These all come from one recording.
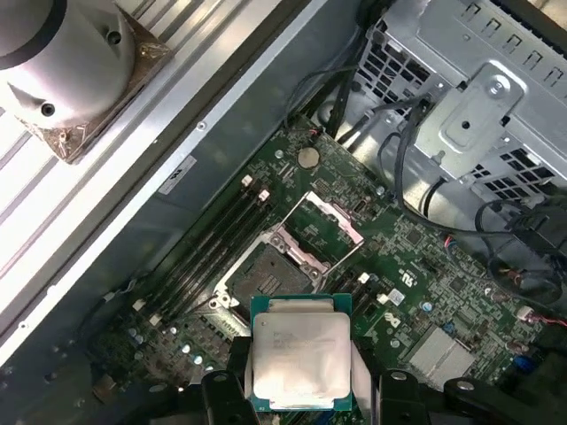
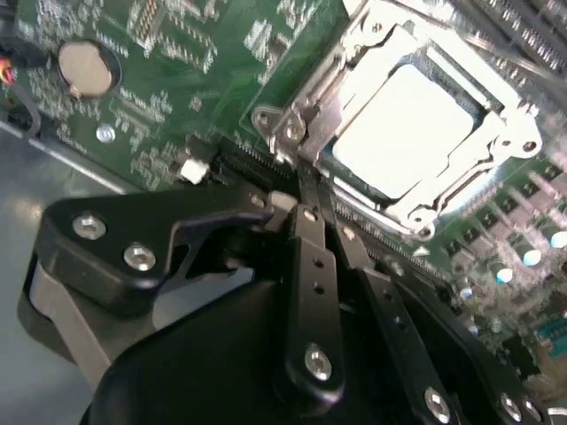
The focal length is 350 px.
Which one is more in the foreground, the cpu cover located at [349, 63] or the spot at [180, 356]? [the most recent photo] spot at [180, 356]
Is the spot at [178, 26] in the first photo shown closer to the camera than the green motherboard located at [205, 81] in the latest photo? Nope
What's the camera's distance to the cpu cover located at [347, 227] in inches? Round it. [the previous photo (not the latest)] 11
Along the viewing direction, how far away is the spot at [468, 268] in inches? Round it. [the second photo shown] 7
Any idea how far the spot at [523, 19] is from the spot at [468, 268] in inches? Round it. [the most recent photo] 5
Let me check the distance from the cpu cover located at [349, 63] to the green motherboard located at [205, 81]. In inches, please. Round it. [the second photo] 2
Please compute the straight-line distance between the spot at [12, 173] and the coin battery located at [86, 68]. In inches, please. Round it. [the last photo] 2
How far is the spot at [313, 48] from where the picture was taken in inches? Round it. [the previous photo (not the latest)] 10
